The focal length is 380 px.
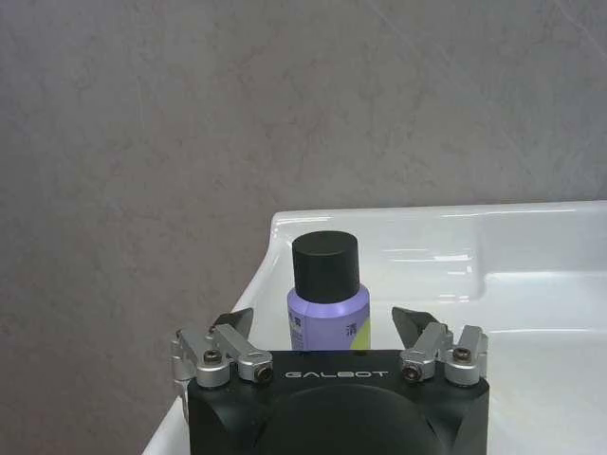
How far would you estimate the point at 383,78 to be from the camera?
367 millimetres

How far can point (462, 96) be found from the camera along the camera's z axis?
36.2cm

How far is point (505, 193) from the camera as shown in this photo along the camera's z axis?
15.27 inches

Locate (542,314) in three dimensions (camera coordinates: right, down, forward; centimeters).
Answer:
(20.7, 7.1, 32.2)

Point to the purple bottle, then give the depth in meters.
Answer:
(327, 301), 0.179 meters

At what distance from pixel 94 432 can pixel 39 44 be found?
0.598 m

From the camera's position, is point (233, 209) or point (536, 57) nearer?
point (536, 57)

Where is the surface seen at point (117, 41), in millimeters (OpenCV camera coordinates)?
(-201, -206, 395)

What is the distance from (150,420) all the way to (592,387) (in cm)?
59.8

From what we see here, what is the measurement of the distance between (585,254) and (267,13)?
1.289 ft

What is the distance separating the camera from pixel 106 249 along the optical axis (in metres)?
0.493

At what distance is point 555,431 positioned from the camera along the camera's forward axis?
0.248 m

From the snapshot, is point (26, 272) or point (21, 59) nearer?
point (21, 59)

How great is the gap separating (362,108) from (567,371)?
29.4 cm

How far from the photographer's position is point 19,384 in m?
0.616

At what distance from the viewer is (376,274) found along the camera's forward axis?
37.2cm

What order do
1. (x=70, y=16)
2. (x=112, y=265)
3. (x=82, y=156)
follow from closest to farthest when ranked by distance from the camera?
(x=70, y=16) → (x=82, y=156) → (x=112, y=265)

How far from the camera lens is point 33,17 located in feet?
1.315
